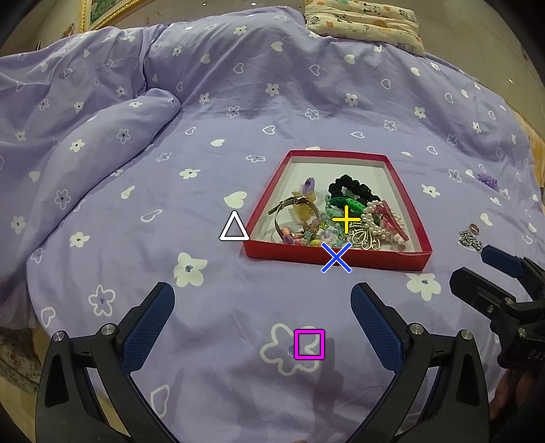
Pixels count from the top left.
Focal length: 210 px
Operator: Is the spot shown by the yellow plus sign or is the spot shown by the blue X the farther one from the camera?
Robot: spot shown by the yellow plus sign
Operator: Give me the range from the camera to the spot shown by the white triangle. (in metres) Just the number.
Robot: 0.281
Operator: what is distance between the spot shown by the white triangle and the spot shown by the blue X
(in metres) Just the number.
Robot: 0.141
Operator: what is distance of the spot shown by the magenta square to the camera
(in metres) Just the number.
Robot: 0.132
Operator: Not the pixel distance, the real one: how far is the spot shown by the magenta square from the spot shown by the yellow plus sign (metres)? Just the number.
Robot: 0.172
